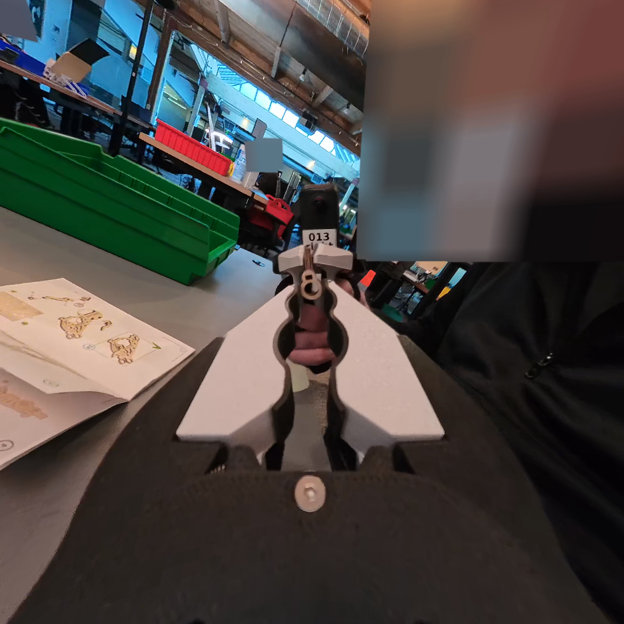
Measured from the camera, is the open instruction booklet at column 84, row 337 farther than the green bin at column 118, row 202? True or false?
false
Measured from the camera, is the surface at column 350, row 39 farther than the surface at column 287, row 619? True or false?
true
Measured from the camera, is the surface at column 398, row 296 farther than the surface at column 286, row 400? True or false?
true
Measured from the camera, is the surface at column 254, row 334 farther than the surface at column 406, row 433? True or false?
true
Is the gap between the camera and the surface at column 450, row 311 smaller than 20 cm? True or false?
false
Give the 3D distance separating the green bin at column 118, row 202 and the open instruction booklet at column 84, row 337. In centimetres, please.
approximately 21.1 cm
